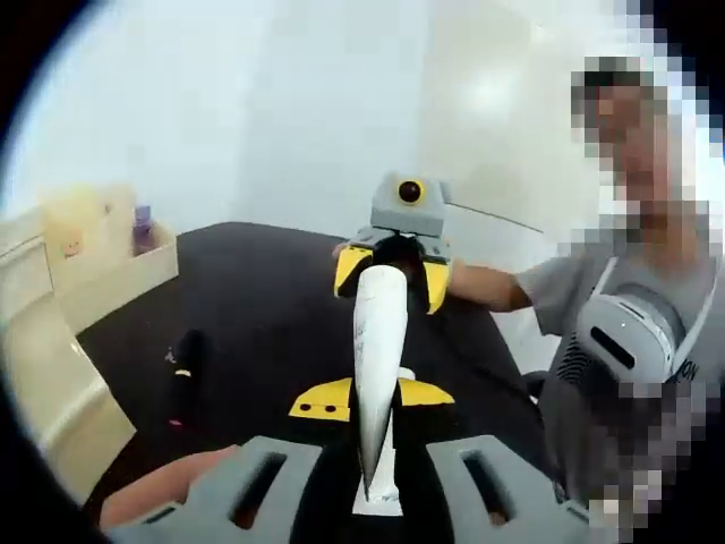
Camera-wise, the white cosmetic tube located at (381, 340) or the black table located at (261, 307), which is closer?
(A) the white cosmetic tube
(B) the black table
=> A
How far does the dark bottle located at (184, 380) lie from the point of view of this shot?
(A) 38.7 cm
(B) 18.5 cm
(C) 12.8 cm
(D) 26.8 cm
=> C
Check whether the distance from the camera to the spot at pixel (197, 188) is below 28 cm.
(A) Yes
(B) No
=> B
Which of the two, the spot at pixel (491, 407) or the spot at pixel (228, 223), is further from the camera?
(A) the spot at pixel (491, 407)
(B) the spot at pixel (228, 223)
=> B
